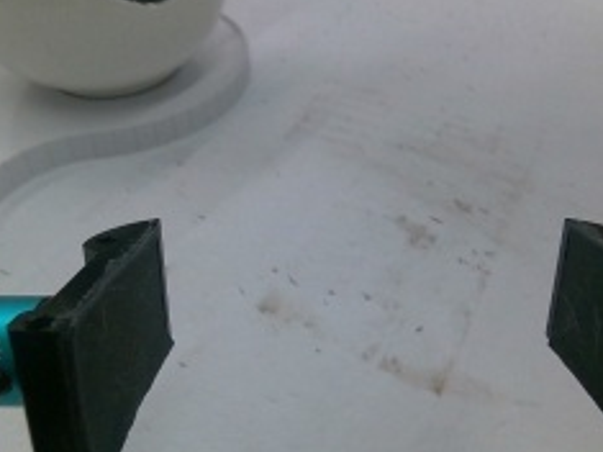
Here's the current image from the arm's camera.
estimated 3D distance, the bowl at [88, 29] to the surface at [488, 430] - 0.227m
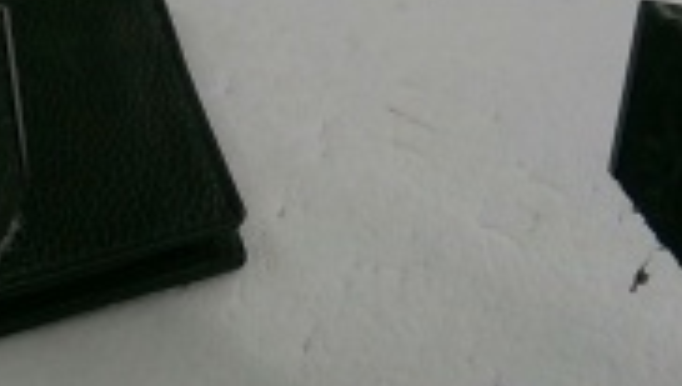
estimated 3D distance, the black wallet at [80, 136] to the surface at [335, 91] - 0.070m
